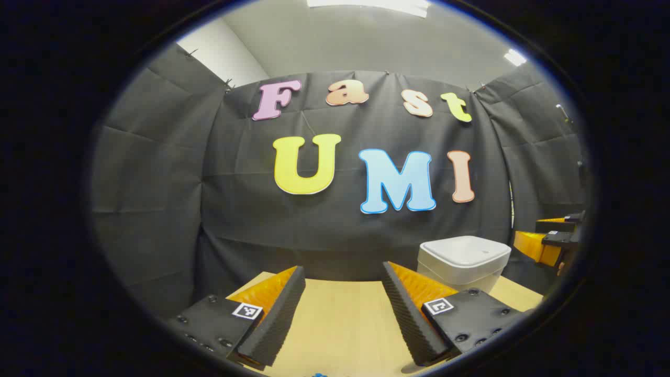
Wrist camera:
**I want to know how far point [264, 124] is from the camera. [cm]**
77.9 centimetres.

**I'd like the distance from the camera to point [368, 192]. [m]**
0.698 metres.

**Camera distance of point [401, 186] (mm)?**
690 millimetres.

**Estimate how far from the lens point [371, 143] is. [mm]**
723 millimetres.

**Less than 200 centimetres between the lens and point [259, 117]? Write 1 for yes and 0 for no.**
1

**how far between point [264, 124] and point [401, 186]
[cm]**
77.9 centimetres.

